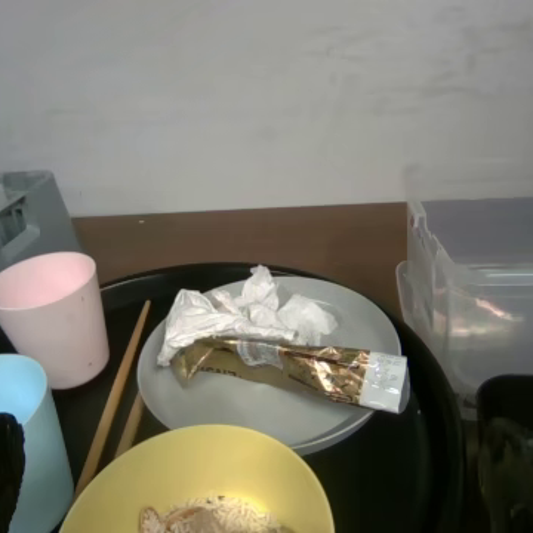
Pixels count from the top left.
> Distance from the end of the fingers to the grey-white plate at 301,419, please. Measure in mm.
229 mm
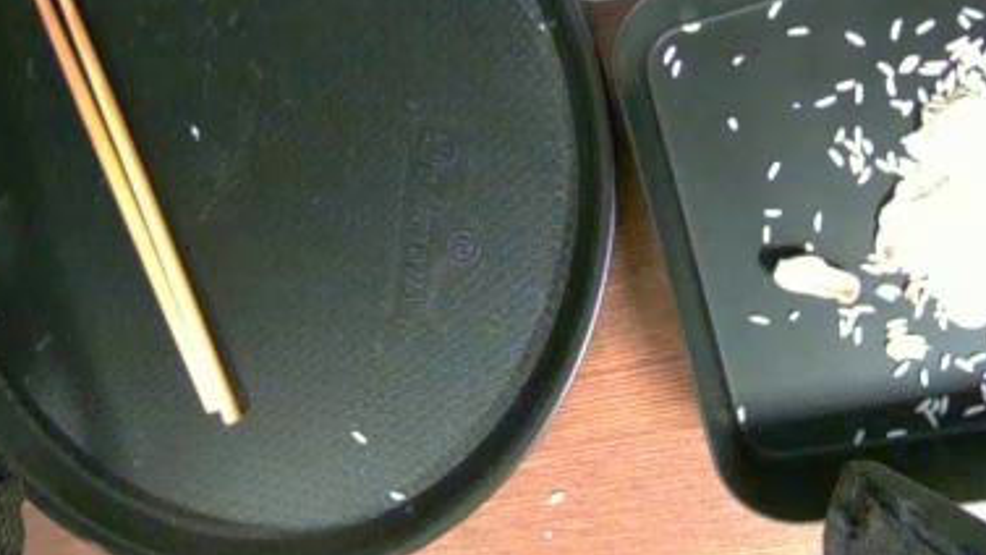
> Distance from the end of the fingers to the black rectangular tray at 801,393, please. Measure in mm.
268 mm
